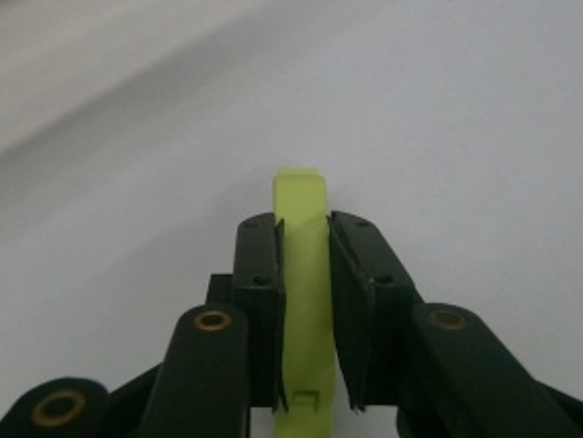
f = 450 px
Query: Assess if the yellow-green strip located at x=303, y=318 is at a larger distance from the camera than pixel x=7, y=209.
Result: no
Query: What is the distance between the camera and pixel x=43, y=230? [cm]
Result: Looks like 12.7 cm.
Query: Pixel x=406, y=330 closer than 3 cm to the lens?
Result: no
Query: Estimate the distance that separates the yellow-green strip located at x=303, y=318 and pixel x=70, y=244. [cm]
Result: Close to 8.0 cm.
